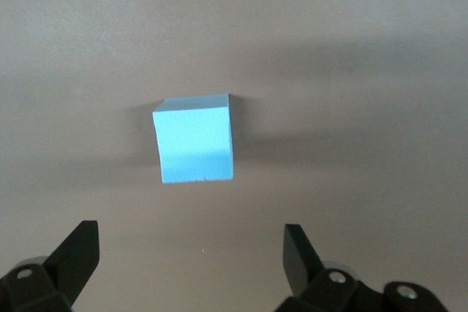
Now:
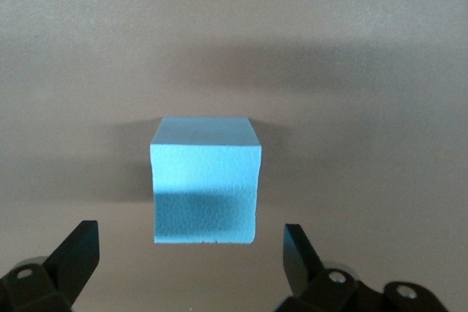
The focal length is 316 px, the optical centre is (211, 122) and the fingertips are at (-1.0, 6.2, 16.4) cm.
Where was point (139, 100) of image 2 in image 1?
[147, 88]
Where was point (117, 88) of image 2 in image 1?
[130, 80]
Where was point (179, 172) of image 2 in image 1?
[174, 130]
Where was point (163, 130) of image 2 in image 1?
[164, 105]
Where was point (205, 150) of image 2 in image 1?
[189, 113]
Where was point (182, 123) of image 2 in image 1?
[178, 100]
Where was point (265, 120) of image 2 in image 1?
[243, 95]
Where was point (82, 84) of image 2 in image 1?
[106, 80]
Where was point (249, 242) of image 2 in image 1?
[229, 178]
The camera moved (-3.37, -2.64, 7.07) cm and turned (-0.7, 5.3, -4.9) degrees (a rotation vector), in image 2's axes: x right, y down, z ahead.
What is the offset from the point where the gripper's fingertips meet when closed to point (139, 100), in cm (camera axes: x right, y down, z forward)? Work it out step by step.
Match in image 1: (147, 88)
Lens distortion: small
Corrected for the turn = (147, 88) rotated by (0.7, -5.3, 4.9) degrees = (119, 77)
Shift in y = 77 − 100 = -23 px
Pixels from centre = 77 − 122 = -45 px
Depth = (focal length × move down − pixels from centre × move ahead) / shift = (316 × (-2.64) − (-45) × 7.07) / (-23) = (-834.24 − (-318.15)) / (-23) = -516.09 / (-23) = 22.4 cm
Right of the camera = (x − centre x) × depth / focal length = (139 − 211) × 22.4 / 316 = -5.1 cm
Down from the camera = (y − centre y) × depth / focal length = (100 − 122) × 22.4 / 316 = -1.6 cm
Offset = (right, down, depth) − fingertips = (-5.1, -1.6, 22.4) − (-1.0, 6.2, 16.4) = (-4.1, -7.8, 6.0) cm
If I closed now, would that point be between the fingertips? no
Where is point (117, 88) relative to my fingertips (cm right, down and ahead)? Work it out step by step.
Match in image 1: (130, 80)
Lens distortion: small
Corrected for the turn = (130, 80) rotated by (0.7, -5.3, 4.9) degrees = (102, 67)
Shift in y = 67 − 88 = -21 px
Pixels from centre = 67 − 122 = -55 px
Depth = (focal length × move down − pixels from centre × move ahead) / shift = (316 × (-2.64) − (-55) × 7.07) / (-21) = (-834.24 − (-388.85)) / (-21) = -445.39 / (-21) = 21.2 cm
Right of the camera = (x − centre x) × depth / focal length = (117 − 211) × 21.2 / 316 = -6.3 cm
Down from the camera = (y − centre y) × depth / focal length = (88 − 122) × 21.2 / 316 = -2.3 cm
Offset = (right, down, depth) − fingertips = (-6.3, -2.3, 21.2) − (-1.0, 6.2, 16.4) = (-5.3, -8.5, 4.8) cm
If I closed now, would that point be between the fingertips? no
